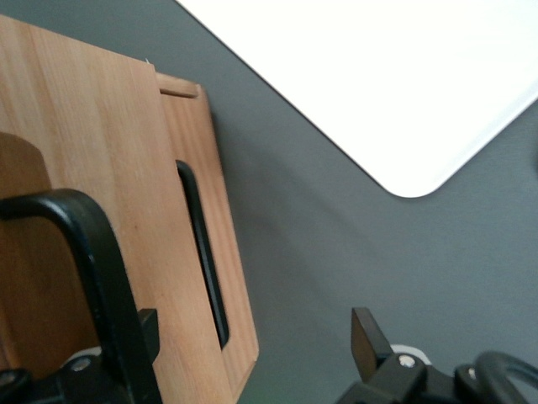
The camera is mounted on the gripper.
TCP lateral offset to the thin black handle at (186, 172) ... Left by 5.9 centimetres.
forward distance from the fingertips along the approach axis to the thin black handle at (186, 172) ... 10.9 centimetres.
